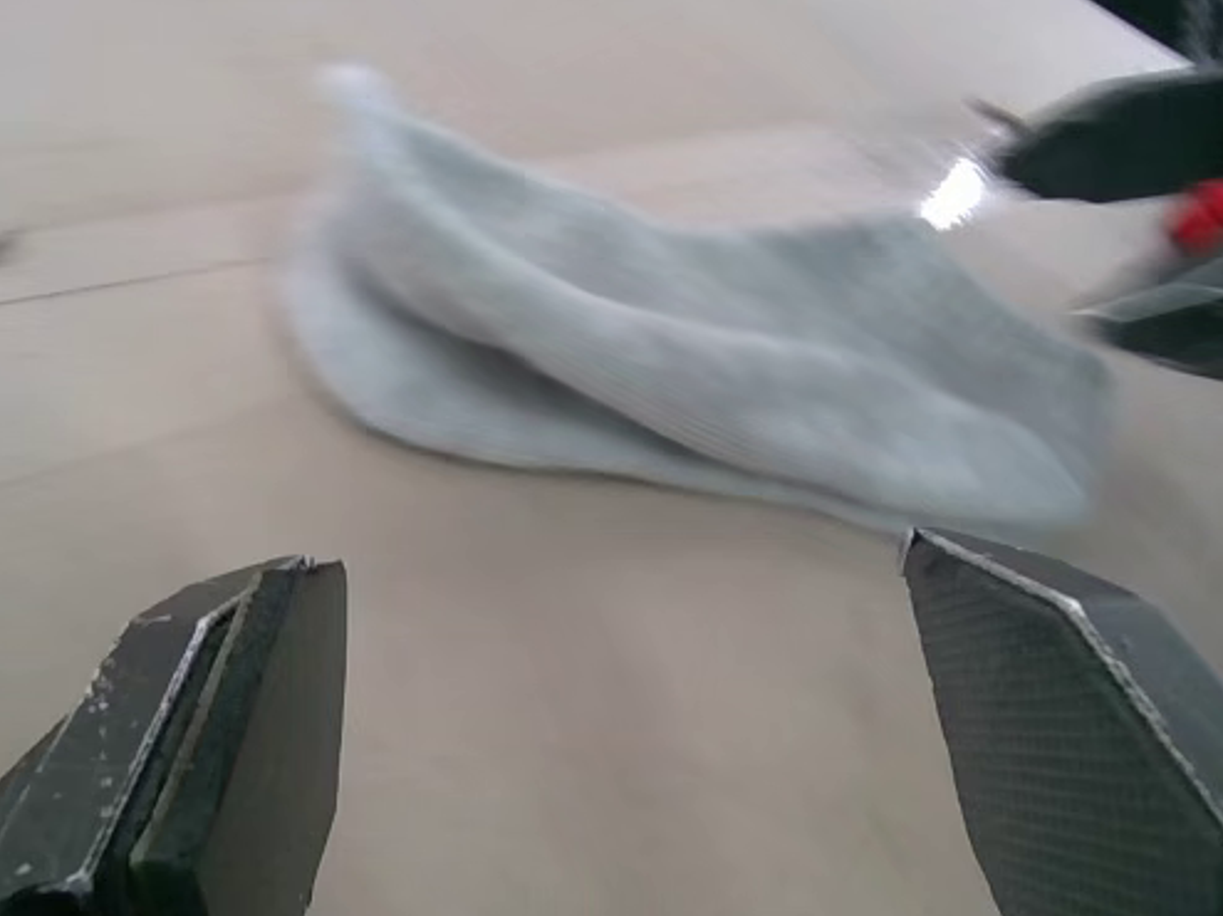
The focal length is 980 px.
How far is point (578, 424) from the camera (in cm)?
19.3
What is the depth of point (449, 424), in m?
0.185
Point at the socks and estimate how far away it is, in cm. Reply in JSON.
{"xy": [701, 375], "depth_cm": 19.8}
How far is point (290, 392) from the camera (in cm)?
18.2
